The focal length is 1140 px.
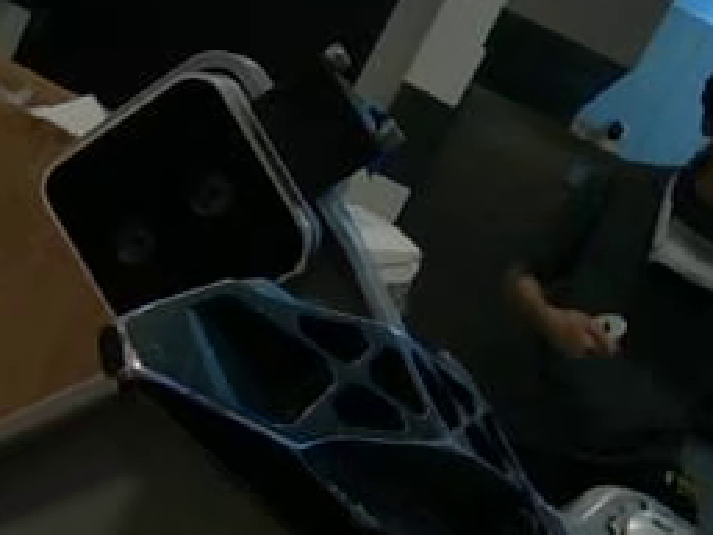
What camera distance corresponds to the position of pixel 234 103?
209 mm

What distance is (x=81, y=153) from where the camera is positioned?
0.220 meters

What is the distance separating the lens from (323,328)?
0.396 ft

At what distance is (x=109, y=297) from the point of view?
221mm

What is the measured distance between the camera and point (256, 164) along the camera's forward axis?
0.682ft

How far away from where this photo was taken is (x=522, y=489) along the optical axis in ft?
0.406

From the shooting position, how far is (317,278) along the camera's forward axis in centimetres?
21.3

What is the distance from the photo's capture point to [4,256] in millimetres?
358

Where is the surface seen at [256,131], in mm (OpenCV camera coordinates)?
(-18, -24, 208)

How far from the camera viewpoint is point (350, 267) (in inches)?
8.34

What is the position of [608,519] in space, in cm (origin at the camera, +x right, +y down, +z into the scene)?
(5.9, 5.9, 26.8)
